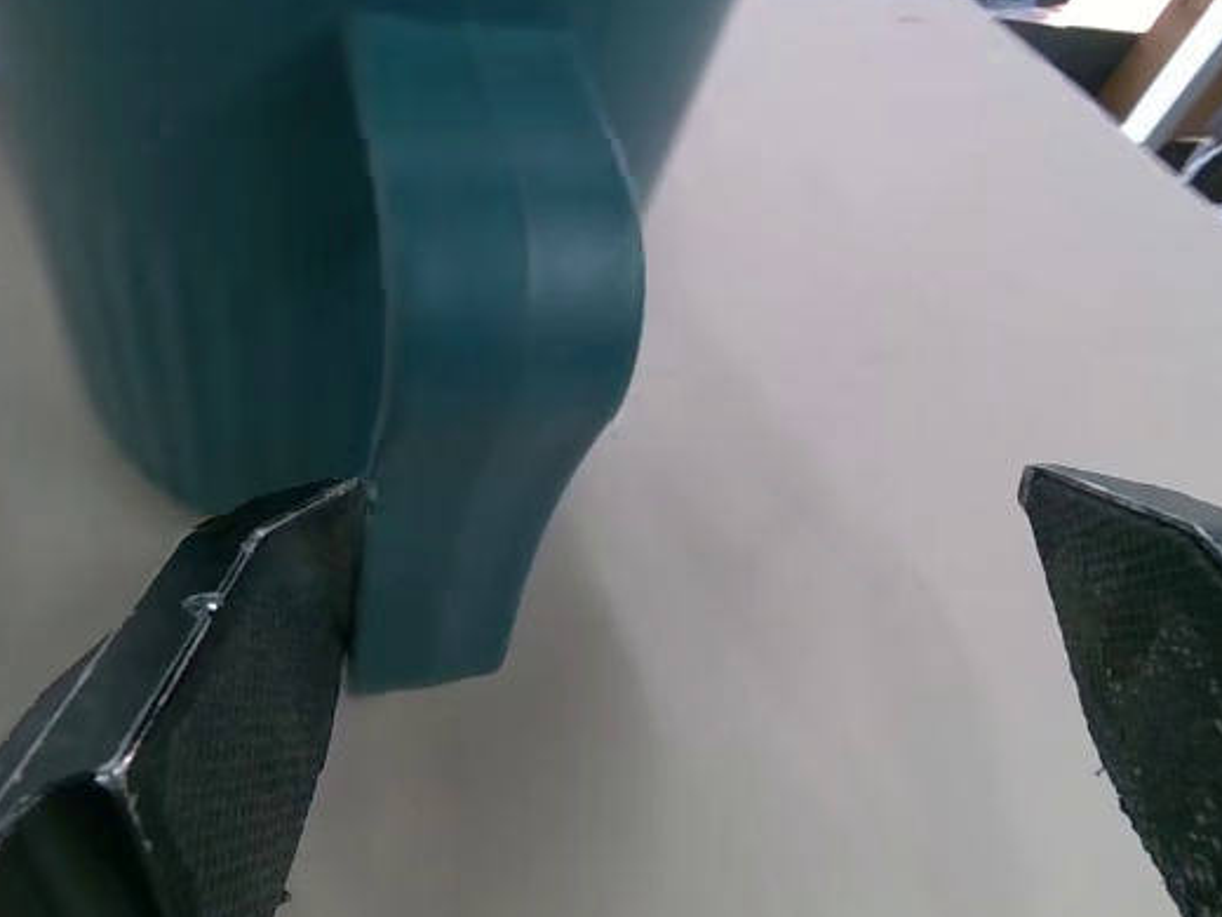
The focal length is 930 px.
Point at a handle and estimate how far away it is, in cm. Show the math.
Position in the image: (504, 196)
Edge pixels: (386, 352), (635, 350)
Apparent size = sqrt((635 - 386)^2 + (352 - 350)^2) = 249 px
Actual size: about 1.8 cm
Distance from the camera = focal length * actual size / apparent size = 930 * 1.8 / 249 = 6.7 cm
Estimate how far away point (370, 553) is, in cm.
7.8
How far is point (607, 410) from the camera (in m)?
0.072
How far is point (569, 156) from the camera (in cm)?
6.7
